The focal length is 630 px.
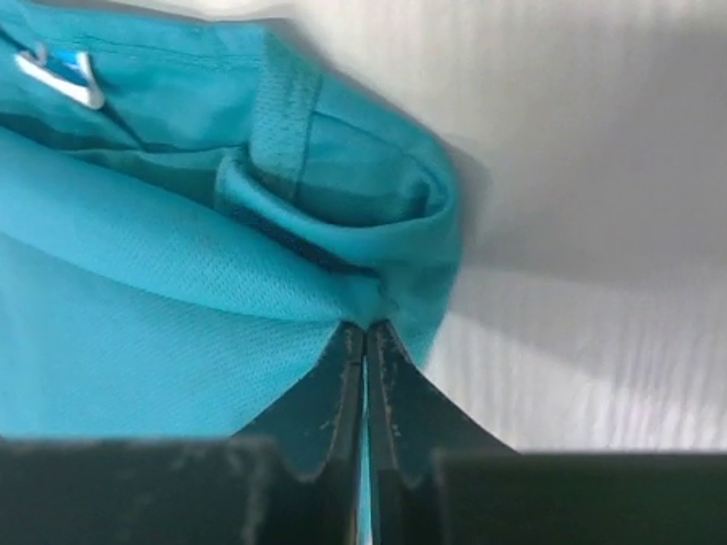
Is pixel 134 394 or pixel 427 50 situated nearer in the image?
pixel 427 50

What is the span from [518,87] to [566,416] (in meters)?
0.08

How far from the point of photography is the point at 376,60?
140 millimetres

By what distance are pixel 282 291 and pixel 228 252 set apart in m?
0.02

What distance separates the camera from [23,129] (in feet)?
0.76

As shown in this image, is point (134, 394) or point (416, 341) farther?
point (134, 394)

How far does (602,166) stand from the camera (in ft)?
0.40

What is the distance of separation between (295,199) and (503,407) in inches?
2.99

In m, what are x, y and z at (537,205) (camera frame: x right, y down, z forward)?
(0.037, -0.014, 0.132)

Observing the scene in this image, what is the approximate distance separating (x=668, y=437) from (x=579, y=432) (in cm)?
2.1

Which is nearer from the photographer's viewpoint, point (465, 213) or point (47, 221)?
point (465, 213)

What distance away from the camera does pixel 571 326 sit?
140 mm

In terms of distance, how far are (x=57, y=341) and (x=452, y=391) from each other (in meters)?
0.17

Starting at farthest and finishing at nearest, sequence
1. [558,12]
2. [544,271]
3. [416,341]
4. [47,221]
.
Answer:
[47,221] > [416,341] > [544,271] > [558,12]

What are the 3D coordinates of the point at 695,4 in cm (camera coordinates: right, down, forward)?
(5.4, -4.4, 10.0)

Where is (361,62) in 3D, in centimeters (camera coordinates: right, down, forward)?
(-0.1, -4.8, 14.2)

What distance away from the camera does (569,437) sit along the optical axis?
155mm

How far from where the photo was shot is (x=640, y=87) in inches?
4.35

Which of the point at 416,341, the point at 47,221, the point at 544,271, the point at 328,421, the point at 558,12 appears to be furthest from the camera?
the point at 47,221

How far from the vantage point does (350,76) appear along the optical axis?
14.5cm

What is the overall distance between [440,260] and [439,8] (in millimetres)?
56

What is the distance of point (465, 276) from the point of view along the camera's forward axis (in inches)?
5.95

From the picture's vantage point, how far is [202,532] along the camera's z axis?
0.03m
